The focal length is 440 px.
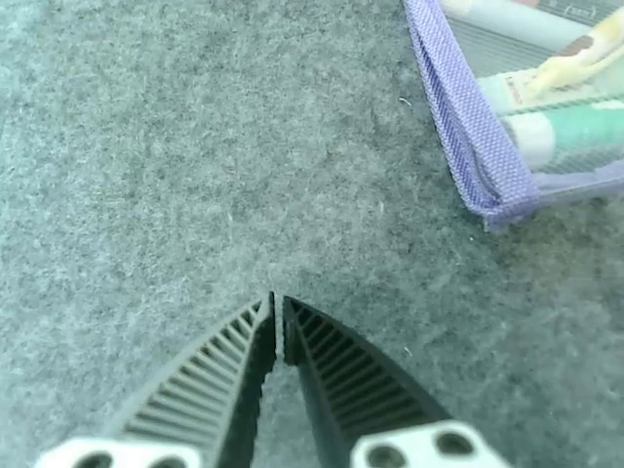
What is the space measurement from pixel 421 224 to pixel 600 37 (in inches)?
3.33

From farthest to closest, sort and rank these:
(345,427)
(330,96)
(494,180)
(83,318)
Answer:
(330,96) → (83,318) → (494,180) → (345,427)

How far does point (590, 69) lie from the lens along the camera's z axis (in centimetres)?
14.6

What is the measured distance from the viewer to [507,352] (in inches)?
5.78

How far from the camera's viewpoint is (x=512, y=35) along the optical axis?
17.7 cm

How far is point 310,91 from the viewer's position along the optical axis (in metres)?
0.171

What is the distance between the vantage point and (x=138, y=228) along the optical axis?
15.7 cm

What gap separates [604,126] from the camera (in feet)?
0.469

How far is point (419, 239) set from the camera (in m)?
0.156

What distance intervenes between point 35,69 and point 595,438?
0.788ft

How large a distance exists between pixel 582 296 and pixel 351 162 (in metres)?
0.092

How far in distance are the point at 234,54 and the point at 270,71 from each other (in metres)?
0.016

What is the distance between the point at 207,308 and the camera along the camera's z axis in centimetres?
15.0

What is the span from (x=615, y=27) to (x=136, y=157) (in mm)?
172

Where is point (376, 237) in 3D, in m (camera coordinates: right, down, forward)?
(0.024, 0.001, 0.157)

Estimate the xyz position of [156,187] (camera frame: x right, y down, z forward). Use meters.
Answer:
(-0.056, -0.017, 0.161)

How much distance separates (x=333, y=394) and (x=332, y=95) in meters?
0.117

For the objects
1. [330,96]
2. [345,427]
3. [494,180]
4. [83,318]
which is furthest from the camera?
[330,96]

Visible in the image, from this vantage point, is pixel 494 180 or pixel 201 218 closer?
pixel 494 180

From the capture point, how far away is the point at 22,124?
0.549 feet

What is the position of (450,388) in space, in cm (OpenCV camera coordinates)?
(4.6, 5.1, 14.4)

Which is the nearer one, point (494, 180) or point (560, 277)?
point (494, 180)
